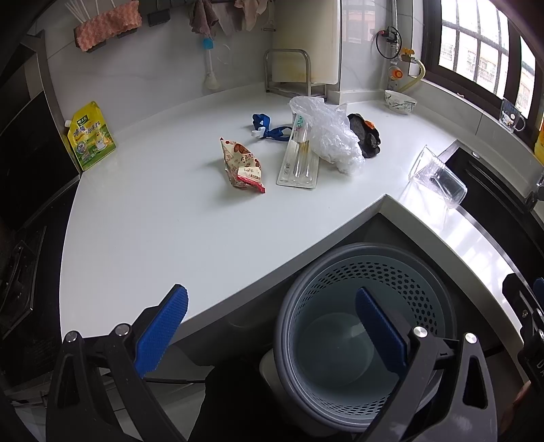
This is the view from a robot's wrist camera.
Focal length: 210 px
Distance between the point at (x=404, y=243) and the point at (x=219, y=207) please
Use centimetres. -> 28.1 centimetres.
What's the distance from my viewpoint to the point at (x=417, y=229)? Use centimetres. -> 23.6 centimetres.
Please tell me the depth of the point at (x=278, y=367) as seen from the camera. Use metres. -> 0.191 metres.
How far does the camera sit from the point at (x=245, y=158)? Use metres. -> 0.285 metres.
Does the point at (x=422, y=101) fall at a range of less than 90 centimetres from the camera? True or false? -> True.
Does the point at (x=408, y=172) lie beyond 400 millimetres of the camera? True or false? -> False.
